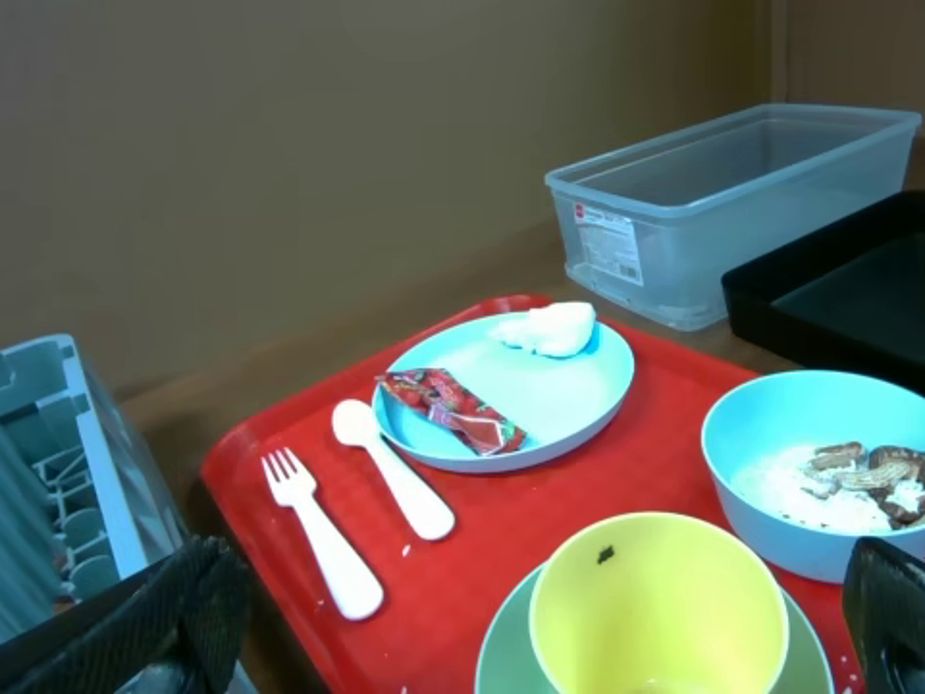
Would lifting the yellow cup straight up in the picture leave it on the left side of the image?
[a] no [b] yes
[a] no
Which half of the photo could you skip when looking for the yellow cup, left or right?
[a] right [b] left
[b] left
